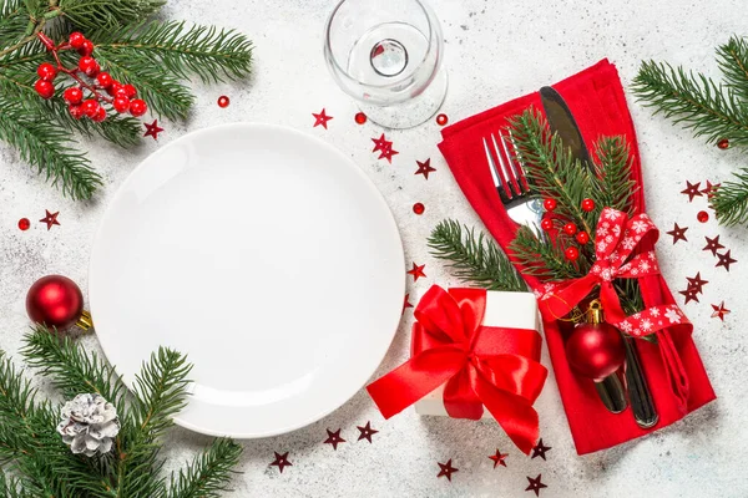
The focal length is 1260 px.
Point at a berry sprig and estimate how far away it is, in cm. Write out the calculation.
Pixel: (84, 86)
Edge pixels: (36, 35), (137, 116)
Span in the image = √((137 − 36)² + (116 − 35)²) = 129 px
Physical span ≈ 8.5 cm
Distance = focal length × physical span / span in the image = 1260 × 8.5 / 129 = 83.0 cm
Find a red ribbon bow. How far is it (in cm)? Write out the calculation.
Pixel: (468, 365)
Edge pixels: (413, 341), (537, 395)
Span in the image = √((537 − 413)² + (395 − 341)²) = 135 px
Physical span ≈ 8.5 cm
Distance = focal length × physical span / span in the image = 1260 × 8.5 / 135 = 79.3 cm
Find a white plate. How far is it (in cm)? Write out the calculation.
Pixel: (251, 275)
Edge pixels: (121, 188), (378, 362)
Span in the image = √((378 − 121)² + (362 − 188)²) = 310 px
Physical span ≈ 21.4 cm
Distance = focal length × physical span / span in the image = 1260 × 21.4 / 310 = 87.0 cm
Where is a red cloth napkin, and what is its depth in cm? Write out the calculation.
Pixel: (671, 347)
Edge pixels: (525, 97), (648, 430)
Span in the image = √((648 − 525)² + (430 − 97)²) = 355 px
Physical span ≈ 23.7 cm
Distance = focal length × physical span / span in the image = 1260 × 23.7 / 355 = 84.1 cm
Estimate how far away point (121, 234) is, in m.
0.86
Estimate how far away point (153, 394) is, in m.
0.83
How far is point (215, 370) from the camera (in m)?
0.87
